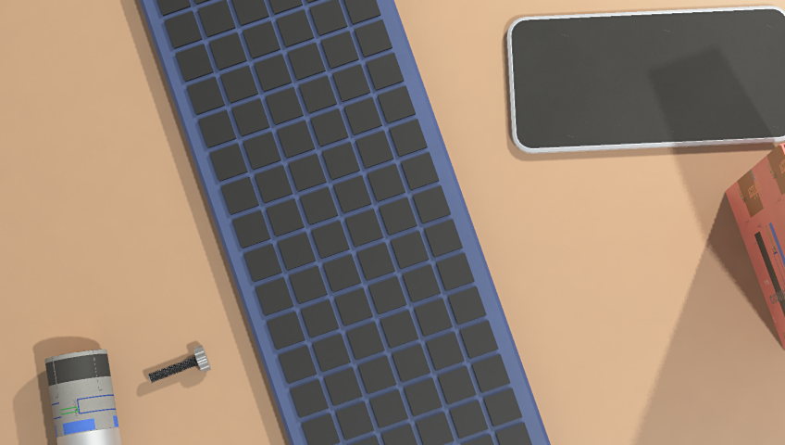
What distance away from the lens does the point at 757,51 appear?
1218mm

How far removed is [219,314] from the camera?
47.66 inches

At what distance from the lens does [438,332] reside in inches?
47.06

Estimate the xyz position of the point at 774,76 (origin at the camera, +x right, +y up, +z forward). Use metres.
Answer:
(0.206, 0.079, 1.216)

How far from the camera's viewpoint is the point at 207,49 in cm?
121.2

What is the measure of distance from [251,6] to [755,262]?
0.303 meters

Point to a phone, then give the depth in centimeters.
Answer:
(647,79), 121.6 centimeters

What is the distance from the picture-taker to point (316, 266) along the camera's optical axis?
1196mm

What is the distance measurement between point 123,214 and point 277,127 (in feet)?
0.315

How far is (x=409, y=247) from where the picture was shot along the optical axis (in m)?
1.197

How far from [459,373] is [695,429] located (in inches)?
5.15

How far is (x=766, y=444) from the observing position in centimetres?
120.2

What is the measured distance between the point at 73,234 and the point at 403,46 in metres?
0.204

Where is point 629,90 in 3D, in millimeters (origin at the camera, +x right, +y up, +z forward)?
(128, 71, 1215)

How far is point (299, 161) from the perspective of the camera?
3.945 ft
